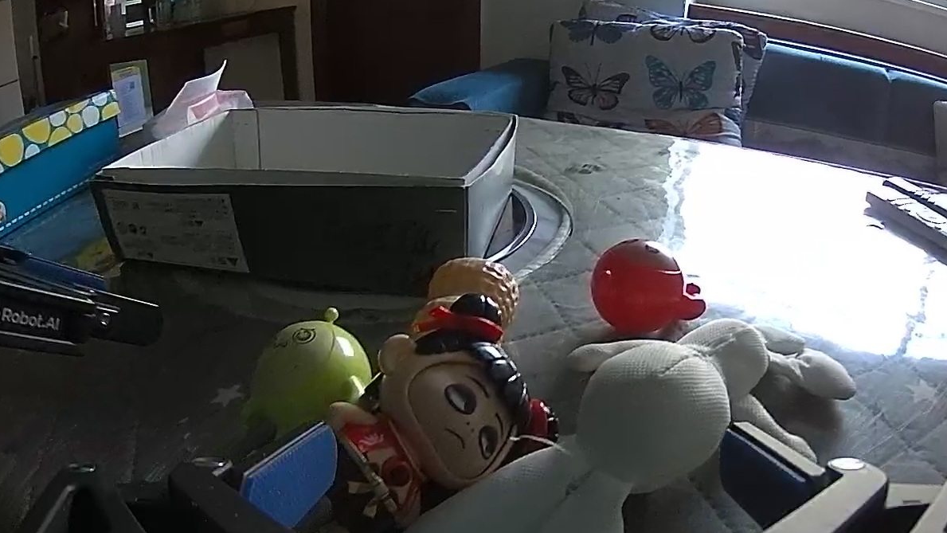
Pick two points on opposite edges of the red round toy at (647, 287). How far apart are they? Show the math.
Physical span ≈ 4.7 cm
Edges: (606, 323), (677, 262)
Span in pixels = √((677 − 606)² + (323 − 262)²) = 94 px
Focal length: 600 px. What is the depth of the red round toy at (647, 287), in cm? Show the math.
Depth = focal length × physical span / span in pixels = 600 × 4.7 / 94 = 30.0 cm
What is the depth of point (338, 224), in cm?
32.4
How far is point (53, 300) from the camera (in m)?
0.14
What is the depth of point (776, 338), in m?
0.28
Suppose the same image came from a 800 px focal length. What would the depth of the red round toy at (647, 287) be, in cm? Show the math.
Depth = focal length × physical span / span in pixels = 800 × 4.7 / 94 = 40.0 cm
